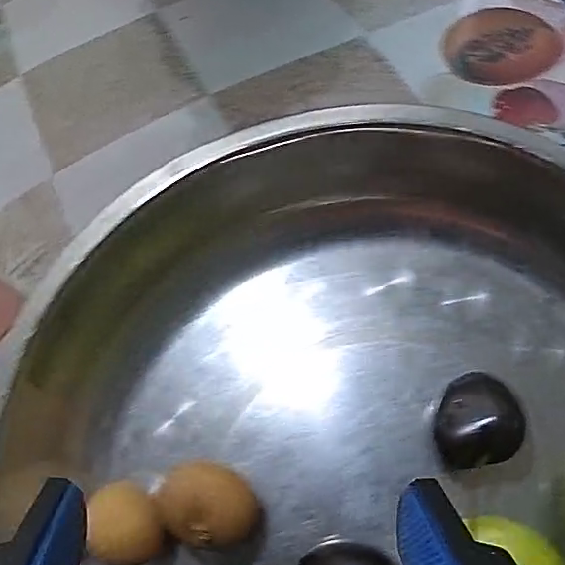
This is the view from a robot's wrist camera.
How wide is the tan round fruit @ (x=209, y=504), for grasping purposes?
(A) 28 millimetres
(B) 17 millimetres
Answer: (A)
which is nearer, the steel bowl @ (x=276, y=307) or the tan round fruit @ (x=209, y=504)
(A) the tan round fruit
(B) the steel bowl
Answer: (A)
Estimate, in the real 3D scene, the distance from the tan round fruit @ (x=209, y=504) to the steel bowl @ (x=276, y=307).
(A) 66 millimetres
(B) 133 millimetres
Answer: (A)
